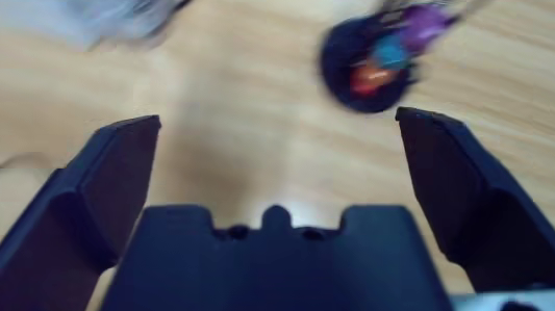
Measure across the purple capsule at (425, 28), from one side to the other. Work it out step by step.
Actual size ≈ 3.0 cm
Opposite edges: (406, 11), (436, 39)
Size in the image = √((436 - 406)² + (39 - 11)²) = 41 px
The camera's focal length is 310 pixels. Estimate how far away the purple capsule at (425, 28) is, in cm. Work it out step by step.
Distance = focal length × actual size / size in the image = 310 × 3.0 / 41 = 22.7 cm
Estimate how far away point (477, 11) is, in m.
0.365
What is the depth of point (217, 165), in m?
0.309
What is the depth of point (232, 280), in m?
0.049
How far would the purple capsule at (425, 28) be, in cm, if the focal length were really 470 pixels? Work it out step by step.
Distance = focal length × actual size / size in the image = 470 × 3.0 / 41 = 34.4 cm
